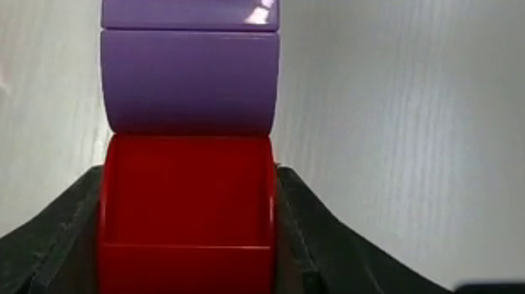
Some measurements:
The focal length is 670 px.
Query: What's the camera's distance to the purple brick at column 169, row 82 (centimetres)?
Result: about 12.2 centimetres
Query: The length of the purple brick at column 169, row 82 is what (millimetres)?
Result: about 32 millimetres
